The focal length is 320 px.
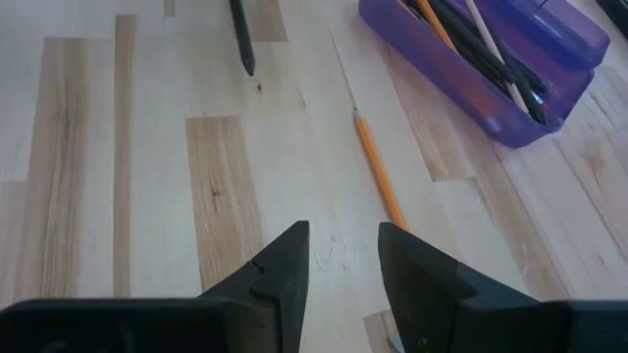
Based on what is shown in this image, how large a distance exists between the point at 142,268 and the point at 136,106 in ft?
0.363

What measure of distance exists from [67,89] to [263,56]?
0.141 meters

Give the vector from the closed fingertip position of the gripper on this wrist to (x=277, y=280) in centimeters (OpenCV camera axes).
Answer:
(-1.8, 0.2, -4.4)

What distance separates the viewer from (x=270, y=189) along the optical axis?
0.707ft

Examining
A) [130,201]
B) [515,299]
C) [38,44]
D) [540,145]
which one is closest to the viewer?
[515,299]

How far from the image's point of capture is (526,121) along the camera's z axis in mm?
256

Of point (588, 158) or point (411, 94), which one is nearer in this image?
point (411, 94)

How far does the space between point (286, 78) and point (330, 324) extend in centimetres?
18.5

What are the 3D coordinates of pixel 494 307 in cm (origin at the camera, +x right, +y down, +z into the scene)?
(2.8, 2.0, 5.0)

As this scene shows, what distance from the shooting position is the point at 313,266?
20.0 cm

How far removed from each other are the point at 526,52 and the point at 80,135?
0.418 m

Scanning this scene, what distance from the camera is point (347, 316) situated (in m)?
0.193

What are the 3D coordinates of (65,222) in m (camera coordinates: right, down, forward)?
(-0.140, 0.024, 0.177)

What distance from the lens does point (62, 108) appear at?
20.5cm

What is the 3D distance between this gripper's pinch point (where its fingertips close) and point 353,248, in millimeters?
108

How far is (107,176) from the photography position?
0.193 meters

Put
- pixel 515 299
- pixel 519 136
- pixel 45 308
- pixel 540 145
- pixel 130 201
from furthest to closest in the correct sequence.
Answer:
pixel 540 145 → pixel 519 136 → pixel 130 201 → pixel 515 299 → pixel 45 308

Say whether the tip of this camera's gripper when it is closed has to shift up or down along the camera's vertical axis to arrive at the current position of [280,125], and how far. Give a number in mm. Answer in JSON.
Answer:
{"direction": "up", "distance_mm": 59}

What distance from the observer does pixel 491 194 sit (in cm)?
26.1

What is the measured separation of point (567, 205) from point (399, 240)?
0.274 metres

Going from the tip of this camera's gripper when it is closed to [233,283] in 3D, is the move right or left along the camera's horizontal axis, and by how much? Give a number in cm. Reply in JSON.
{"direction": "left", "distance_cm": 2.7}

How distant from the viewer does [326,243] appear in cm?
20.9

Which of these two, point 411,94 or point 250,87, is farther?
point 411,94

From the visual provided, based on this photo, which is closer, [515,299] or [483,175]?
[515,299]

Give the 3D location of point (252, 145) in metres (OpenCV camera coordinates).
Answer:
(-0.044, -0.023, 0.226)

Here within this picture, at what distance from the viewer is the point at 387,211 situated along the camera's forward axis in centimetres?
23.1

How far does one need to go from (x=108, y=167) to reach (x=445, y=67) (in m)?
0.272
